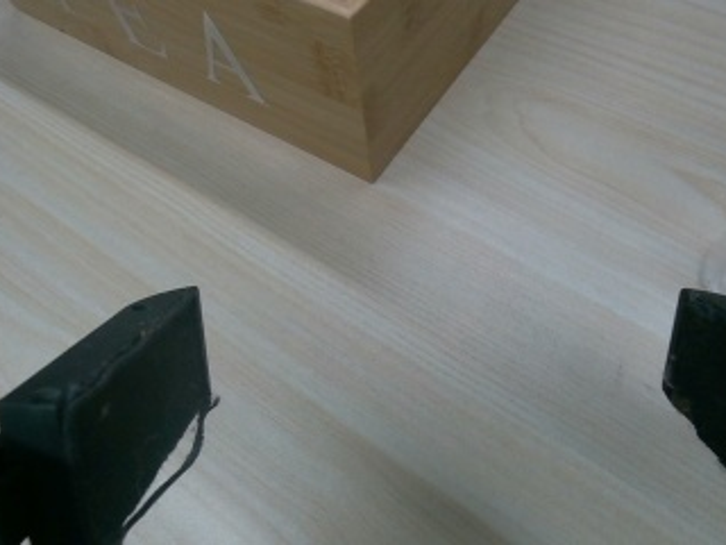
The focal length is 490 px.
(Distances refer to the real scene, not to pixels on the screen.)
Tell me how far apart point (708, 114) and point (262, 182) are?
0.188 metres

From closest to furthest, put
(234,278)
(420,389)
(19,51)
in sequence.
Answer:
(420,389) → (234,278) → (19,51)

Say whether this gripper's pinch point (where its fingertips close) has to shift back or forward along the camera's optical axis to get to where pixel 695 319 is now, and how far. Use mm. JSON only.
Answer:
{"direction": "back", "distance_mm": 34}

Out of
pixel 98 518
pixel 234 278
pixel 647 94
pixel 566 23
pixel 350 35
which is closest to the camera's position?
pixel 98 518

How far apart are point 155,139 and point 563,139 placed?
174mm

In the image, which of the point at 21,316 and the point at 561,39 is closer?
the point at 21,316

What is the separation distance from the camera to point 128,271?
190 millimetres

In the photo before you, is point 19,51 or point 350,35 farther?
point 19,51

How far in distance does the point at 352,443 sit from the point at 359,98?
0.357 ft

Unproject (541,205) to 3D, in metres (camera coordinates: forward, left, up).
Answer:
(0.185, -0.068, 0.026)

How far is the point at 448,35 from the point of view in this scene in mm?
189

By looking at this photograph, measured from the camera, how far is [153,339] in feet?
0.238

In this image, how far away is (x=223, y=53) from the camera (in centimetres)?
18.4

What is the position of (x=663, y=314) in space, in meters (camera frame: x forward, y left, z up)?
(0.162, -0.102, -0.014)

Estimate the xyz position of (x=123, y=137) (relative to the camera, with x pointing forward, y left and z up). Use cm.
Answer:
(22.2, 10.5, 5.9)

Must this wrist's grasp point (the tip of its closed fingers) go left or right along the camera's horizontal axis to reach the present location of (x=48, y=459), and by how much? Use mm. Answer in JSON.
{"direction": "left", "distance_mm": 51}

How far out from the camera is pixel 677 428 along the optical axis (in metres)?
0.145

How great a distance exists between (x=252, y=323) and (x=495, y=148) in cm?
11.8

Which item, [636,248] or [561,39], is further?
[561,39]

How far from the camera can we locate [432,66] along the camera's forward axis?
0.627 feet

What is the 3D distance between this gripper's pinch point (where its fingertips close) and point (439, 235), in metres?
0.076

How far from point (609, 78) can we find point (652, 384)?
0.137 metres

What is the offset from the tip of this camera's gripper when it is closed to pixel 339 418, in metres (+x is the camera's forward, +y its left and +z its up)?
(0.046, 0.023, -0.040)

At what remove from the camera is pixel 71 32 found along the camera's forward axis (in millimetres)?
254

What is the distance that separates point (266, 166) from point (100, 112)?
8.8cm

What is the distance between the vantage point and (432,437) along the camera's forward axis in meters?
0.152

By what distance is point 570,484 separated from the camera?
0.142 metres
